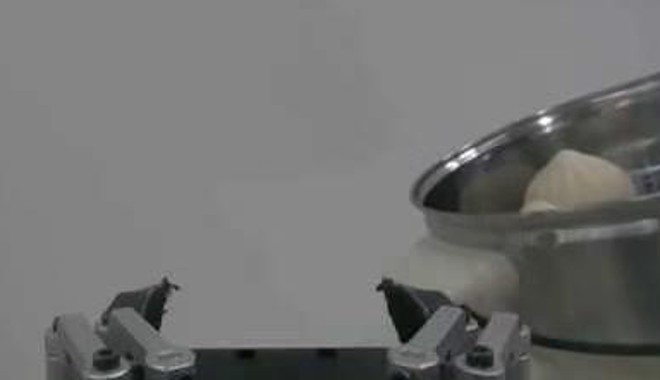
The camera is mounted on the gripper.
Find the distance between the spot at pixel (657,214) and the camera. 252 mm.
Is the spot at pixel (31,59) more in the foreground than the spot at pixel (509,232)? Nope.
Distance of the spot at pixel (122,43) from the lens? 536 mm.
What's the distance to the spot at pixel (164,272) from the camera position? 590 mm.
